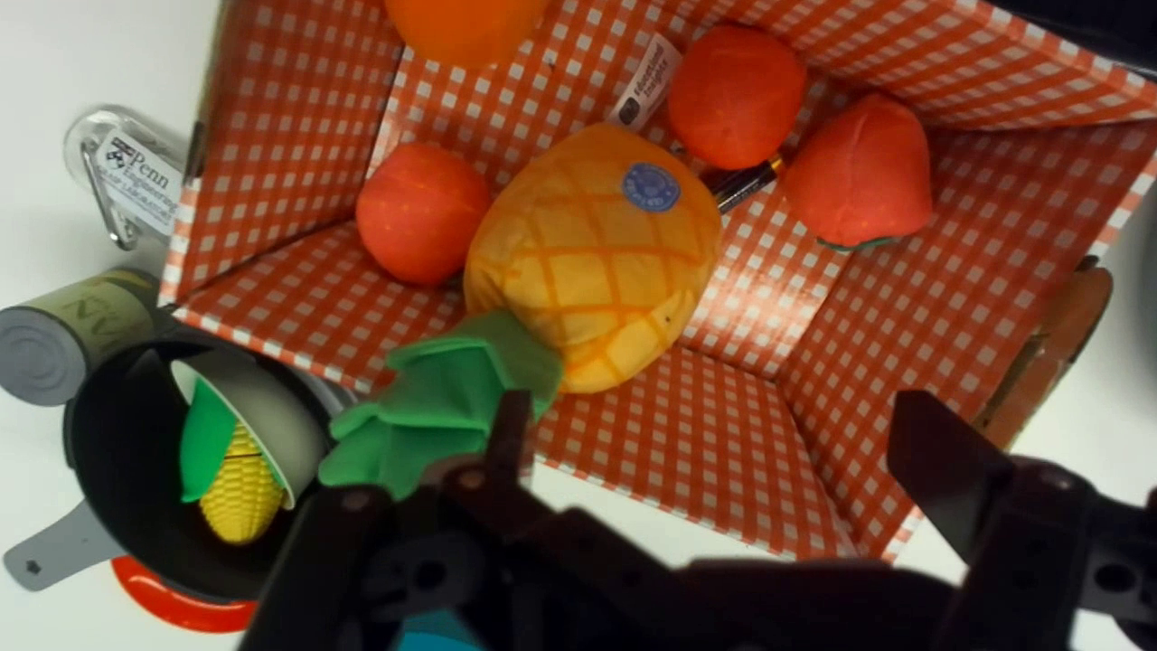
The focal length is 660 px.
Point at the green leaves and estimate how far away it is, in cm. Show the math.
Pixel: (433, 407)
Opposite edges: (318, 471), (539, 342)
Span in the image = √((539 − 318)² + (471 − 342)²) = 256 px
Real span ≈ 7.5 cm
Distance from the camera = focal length × real span ÷ span in the image = 660 × 7.5 ÷ 256 = 19.3 cm
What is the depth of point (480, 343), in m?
0.20
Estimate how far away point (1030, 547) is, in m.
0.09
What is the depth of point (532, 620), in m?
0.10
